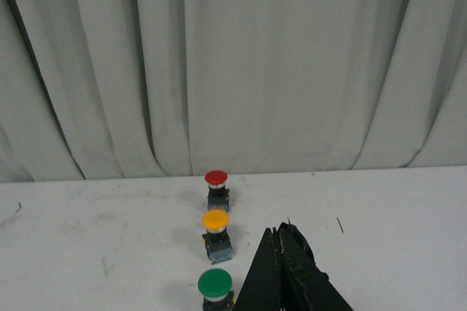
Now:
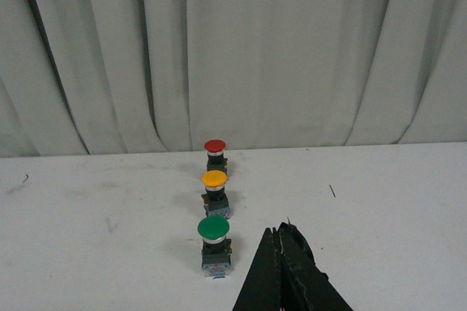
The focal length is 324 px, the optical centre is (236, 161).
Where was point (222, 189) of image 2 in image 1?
[224, 231]
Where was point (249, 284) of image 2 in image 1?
on the gripper
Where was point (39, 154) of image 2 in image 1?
[33, 179]
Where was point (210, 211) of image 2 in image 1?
[211, 253]
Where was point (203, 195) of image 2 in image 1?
[204, 235]
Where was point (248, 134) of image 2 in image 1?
[251, 159]
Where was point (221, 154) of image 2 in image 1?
[223, 186]
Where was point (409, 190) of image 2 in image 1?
[421, 224]
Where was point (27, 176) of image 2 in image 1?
[20, 205]
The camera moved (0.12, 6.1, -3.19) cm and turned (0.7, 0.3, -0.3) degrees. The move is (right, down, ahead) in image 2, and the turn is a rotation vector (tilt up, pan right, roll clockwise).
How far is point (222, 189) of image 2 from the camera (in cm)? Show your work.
In image 1: (224, 231)
Lens distortion: small
With the camera's turn undone = (224, 231) rotated by (-0.7, -0.3, 0.3) degrees = (222, 235)
Parallax in y = 235 - 189 = 46 px
Pixels from centre = 235 - 161 = 74 px
Depth = (focal length × move down - pixels from centre × move ahead) / parallax = (324 × 6.1 - 74 × (-3.19)) / 46 = (1976.4 - (-236.06)) / 46 = 2212.46 / 46 = 48.1 cm
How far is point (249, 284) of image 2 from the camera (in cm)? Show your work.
In image 1: it moves with the camera, so can't triangulate
Depth by eye ≈ 7.4 cm
